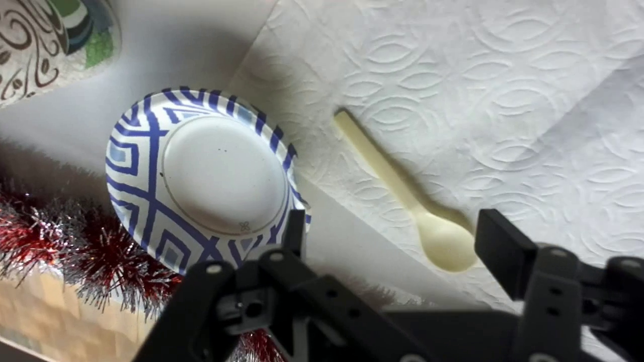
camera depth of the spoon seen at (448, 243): 26.3 cm
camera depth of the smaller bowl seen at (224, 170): 25.7 cm
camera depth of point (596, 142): 22.1 cm
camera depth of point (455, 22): 21.0 cm
